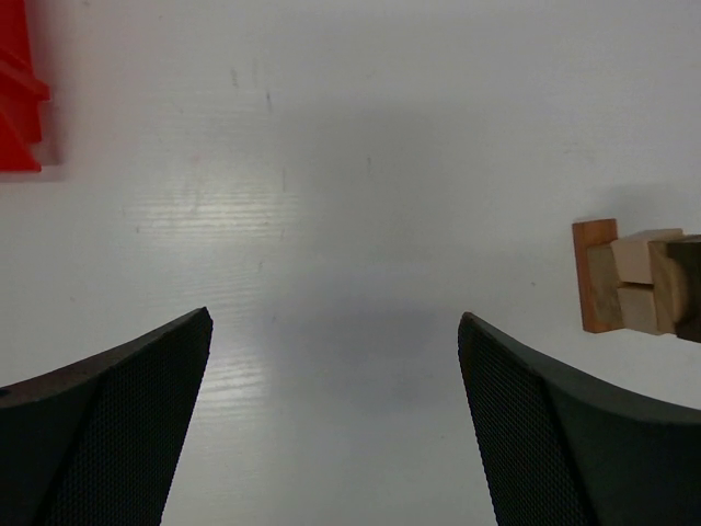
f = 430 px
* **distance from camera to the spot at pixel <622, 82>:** 13.6 in.
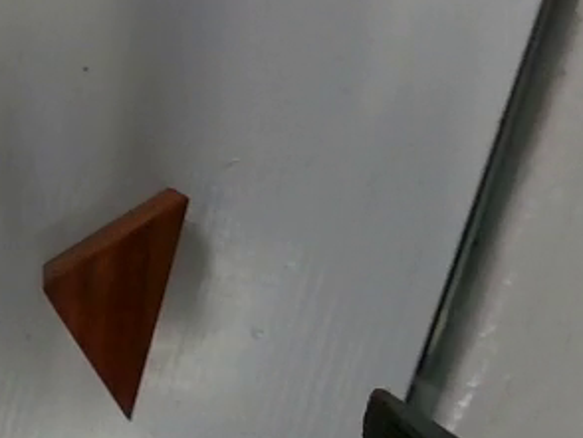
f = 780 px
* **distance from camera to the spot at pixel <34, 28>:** 7.8 in.
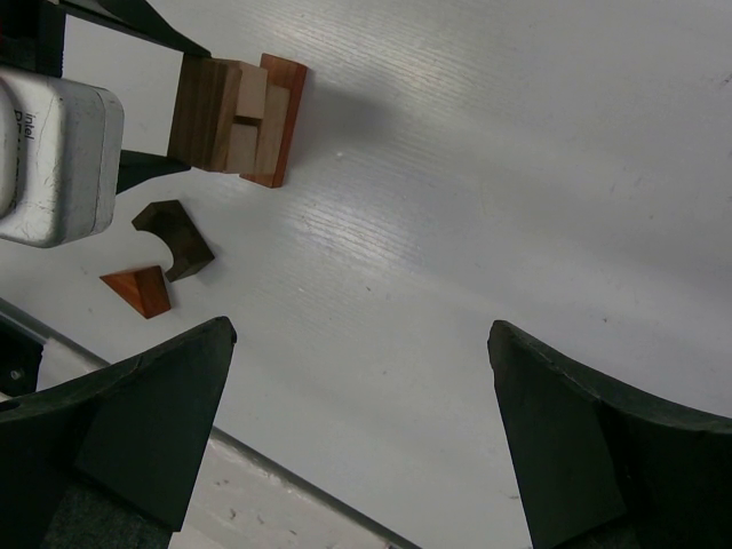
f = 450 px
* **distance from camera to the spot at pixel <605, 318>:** 11.5 in.
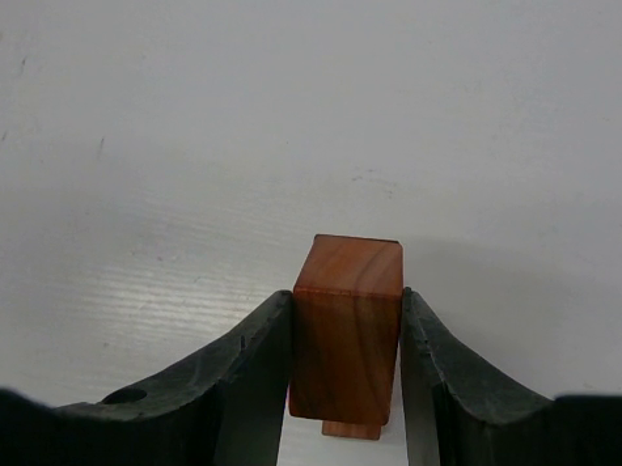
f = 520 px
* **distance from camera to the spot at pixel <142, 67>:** 13.9 in.
